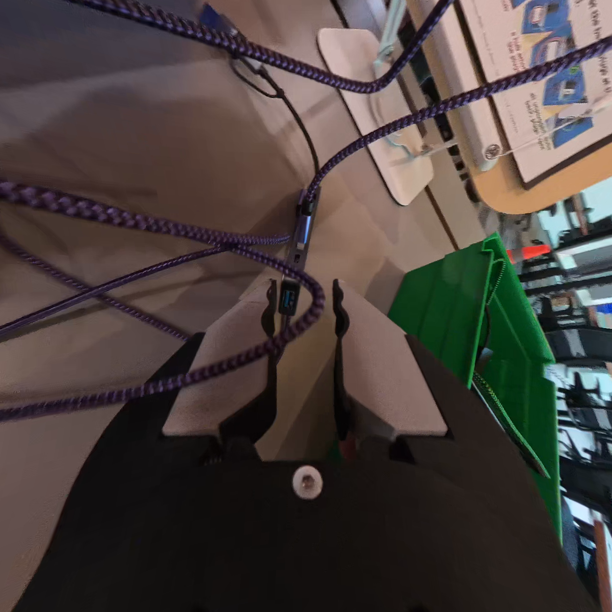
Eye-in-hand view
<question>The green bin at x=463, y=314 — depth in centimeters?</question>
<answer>21.3 cm</answer>
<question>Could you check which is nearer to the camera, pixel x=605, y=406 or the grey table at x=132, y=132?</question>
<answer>The grey table at x=132, y=132</answer>
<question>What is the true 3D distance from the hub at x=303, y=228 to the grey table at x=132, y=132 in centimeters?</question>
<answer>12.2 cm</answer>
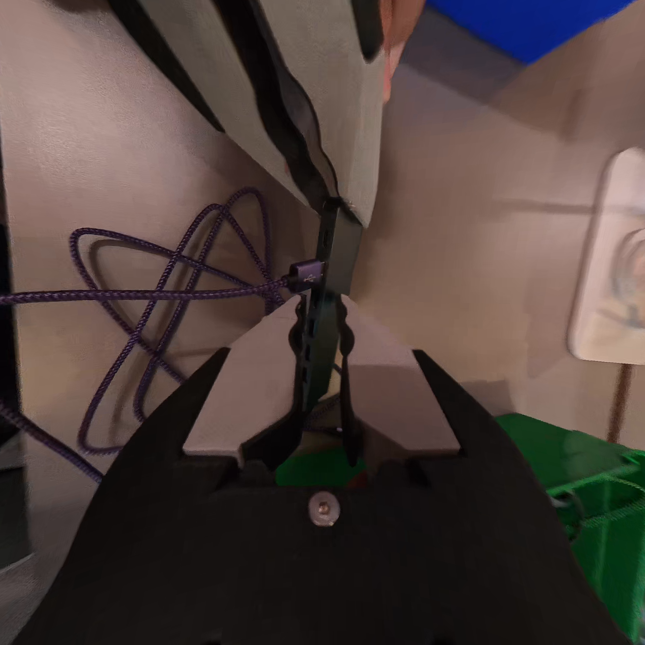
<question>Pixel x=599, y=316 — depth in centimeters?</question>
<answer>30.6 cm</answer>
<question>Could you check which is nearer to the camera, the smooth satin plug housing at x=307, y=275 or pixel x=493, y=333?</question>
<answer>The smooth satin plug housing at x=307, y=275</answer>
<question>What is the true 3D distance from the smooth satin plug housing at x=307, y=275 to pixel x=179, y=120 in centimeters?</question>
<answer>13.9 cm</answer>
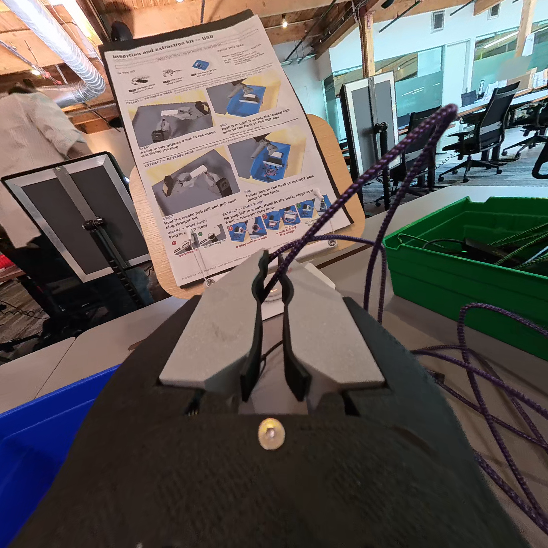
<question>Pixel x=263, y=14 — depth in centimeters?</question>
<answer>406.1 cm</answer>
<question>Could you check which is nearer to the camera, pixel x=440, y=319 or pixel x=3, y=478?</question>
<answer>Pixel x=3, y=478</answer>
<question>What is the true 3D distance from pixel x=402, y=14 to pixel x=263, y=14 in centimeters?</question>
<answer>312.3 cm</answer>
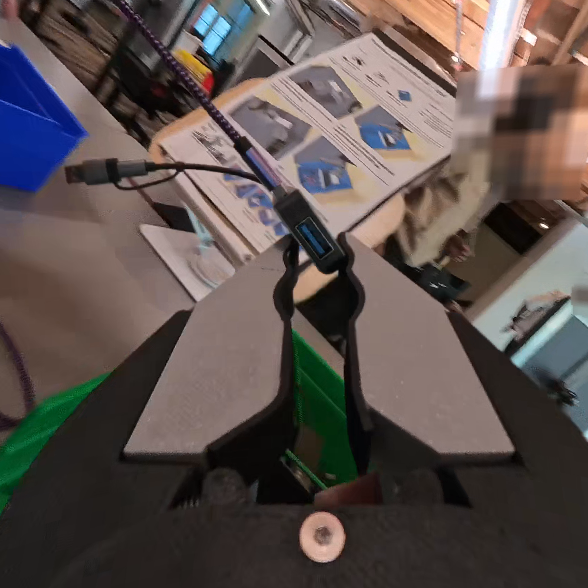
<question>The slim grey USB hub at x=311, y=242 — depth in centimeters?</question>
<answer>11.8 cm</answer>
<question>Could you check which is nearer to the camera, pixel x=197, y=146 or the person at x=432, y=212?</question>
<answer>Pixel x=197, y=146</answer>
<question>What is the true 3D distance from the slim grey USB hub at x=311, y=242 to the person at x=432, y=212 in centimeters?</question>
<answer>130.3 cm</answer>
